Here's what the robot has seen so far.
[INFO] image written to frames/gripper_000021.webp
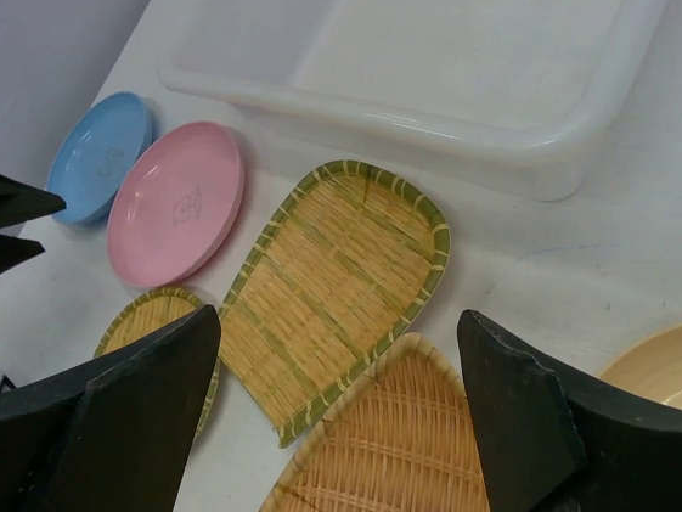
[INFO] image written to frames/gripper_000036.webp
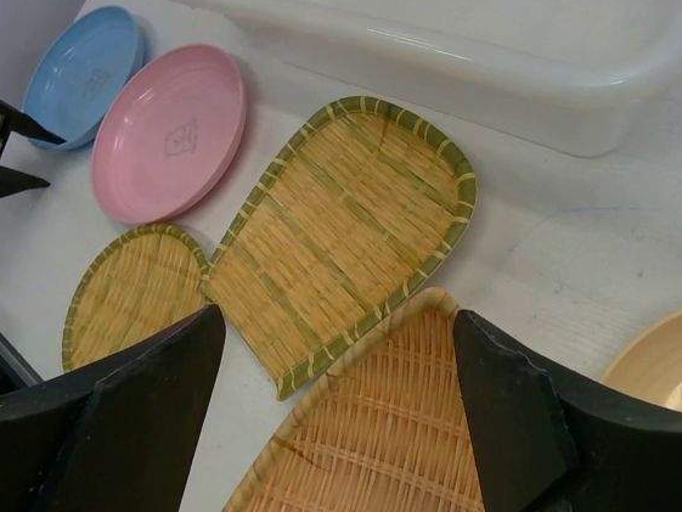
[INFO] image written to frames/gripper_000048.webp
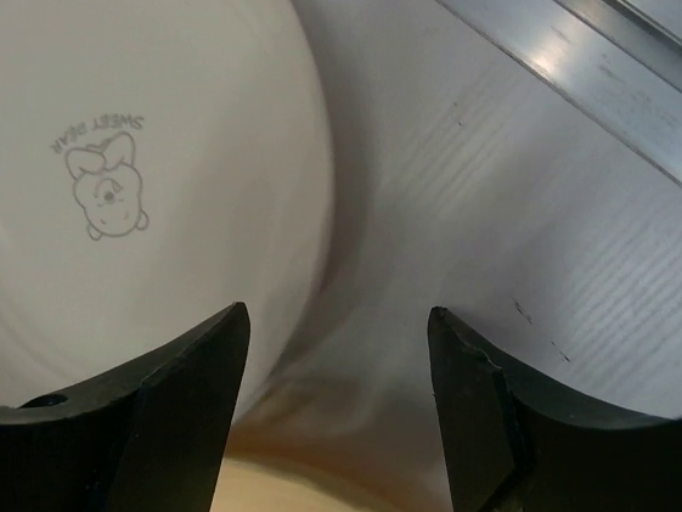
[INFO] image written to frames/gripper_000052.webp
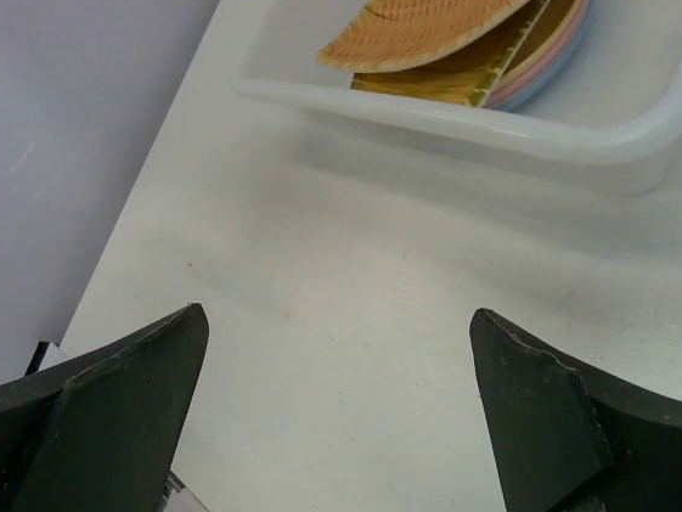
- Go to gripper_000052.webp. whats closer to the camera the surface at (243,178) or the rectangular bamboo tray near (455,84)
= rectangular bamboo tray near (455,84)
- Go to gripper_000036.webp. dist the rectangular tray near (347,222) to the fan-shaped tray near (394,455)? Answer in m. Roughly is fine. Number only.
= 0.17
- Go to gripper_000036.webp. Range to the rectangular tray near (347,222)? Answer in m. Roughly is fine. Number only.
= 0.37
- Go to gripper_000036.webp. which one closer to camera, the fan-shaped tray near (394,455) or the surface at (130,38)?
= fan-shaped tray near (394,455)
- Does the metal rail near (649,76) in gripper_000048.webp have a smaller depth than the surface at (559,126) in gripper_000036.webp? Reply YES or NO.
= YES
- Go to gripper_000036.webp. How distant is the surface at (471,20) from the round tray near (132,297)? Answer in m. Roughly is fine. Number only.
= 0.38
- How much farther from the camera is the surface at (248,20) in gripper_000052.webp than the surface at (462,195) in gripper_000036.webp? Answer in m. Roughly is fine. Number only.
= 0.44
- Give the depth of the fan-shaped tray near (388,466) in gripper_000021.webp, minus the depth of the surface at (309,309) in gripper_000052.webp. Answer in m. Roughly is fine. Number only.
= -0.15
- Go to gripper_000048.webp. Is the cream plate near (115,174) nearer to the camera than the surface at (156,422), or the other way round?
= surface at (156,422)
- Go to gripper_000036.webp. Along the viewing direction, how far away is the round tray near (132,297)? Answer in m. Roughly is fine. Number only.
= 0.45
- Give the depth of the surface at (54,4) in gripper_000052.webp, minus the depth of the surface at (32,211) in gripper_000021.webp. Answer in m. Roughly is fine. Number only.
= 0.29
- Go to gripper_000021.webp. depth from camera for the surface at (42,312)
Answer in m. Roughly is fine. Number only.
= 0.63
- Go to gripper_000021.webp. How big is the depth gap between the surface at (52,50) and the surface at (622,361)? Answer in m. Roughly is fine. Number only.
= 0.49
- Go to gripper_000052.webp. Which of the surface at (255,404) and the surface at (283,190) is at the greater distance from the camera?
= surface at (283,190)
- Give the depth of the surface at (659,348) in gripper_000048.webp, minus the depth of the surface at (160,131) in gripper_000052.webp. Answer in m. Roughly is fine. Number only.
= -0.68
